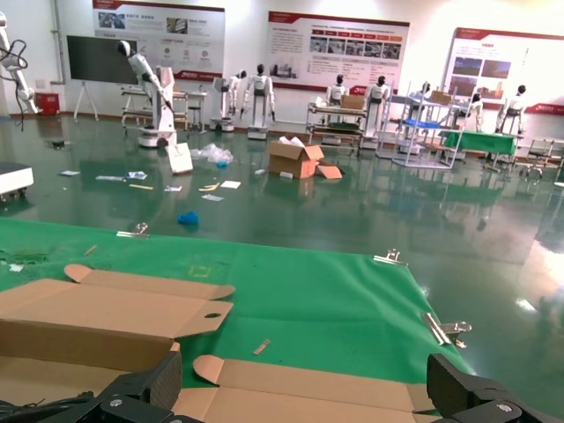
Prompt: Locate any open cardboard lids with one point.
Response: x=115, y=308

